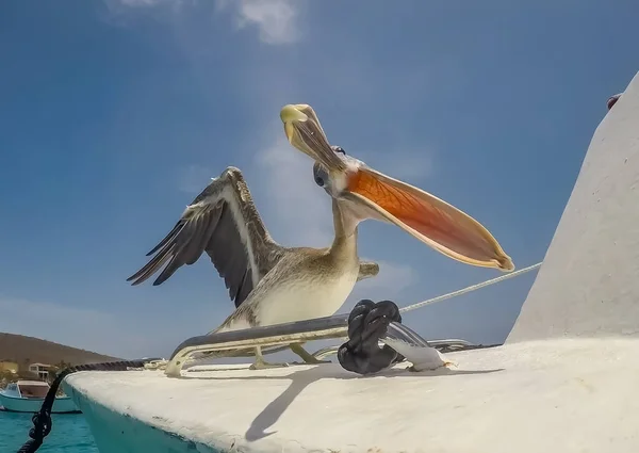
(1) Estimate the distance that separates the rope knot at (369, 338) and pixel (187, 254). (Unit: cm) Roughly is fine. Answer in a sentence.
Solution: Measured in 3D, the distance from the rope knot at (369, 338) to pixel (187, 254) is 157cm.
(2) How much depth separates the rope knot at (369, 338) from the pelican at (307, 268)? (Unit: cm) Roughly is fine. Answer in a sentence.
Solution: Compared with the rope knot at (369, 338), the pelican at (307, 268) is farther from the lens by 56cm.
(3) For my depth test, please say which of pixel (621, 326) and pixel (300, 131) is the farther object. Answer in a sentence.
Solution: Between pixel (621, 326) and pixel (300, 131), the more distant from the lens is pixel (300, 131).
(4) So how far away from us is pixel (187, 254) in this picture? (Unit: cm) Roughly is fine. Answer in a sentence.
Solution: In camera coordinates, pixel (187, 254) has a depth of 280cm.
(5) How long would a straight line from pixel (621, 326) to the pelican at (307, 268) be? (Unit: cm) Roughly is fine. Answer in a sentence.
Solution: Measured point to point, pixel (621, 326) and the pelican at (307, 268) are 76cm apart.
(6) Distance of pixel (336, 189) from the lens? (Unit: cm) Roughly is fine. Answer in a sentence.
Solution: Pixel (336, 189) lies at roughly 164cm from the camera.
